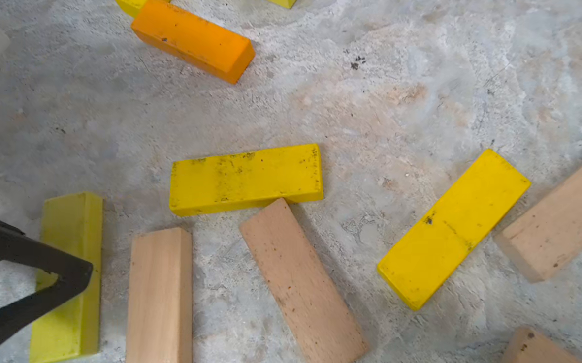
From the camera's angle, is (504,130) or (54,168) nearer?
(504,130)

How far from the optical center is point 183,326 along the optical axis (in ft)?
0.600

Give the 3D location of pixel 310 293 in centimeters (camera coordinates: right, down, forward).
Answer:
(1.1, 5.5, 17.0)

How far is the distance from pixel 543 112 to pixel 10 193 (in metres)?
0.356

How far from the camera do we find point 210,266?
203mm

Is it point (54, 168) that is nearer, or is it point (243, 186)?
point (243, 186)

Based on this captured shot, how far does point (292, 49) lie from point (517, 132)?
0.161m

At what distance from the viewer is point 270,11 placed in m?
0.266

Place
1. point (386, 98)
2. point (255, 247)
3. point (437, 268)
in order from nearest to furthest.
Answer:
point (437, 268), point (255, 247), point (386, 98)

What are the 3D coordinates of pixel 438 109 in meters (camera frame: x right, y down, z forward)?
(0.097, -0.043, 0.208)

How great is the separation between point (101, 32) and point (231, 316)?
9.37 inches

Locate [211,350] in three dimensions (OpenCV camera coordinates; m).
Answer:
(-0.042, 0.088, 0.185)

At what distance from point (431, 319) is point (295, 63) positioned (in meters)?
0.182

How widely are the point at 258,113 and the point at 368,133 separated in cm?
7.6

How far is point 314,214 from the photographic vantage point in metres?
0.200

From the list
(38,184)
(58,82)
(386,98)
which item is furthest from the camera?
(58,82)

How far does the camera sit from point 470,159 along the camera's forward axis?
0.191 metres

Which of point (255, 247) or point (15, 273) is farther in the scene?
point (15, 273)

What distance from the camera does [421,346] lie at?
0.161 metres

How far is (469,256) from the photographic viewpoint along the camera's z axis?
17.1 centimetres

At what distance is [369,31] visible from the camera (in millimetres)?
242

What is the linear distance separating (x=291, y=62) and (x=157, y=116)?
101mm

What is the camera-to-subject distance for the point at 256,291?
0.627ft
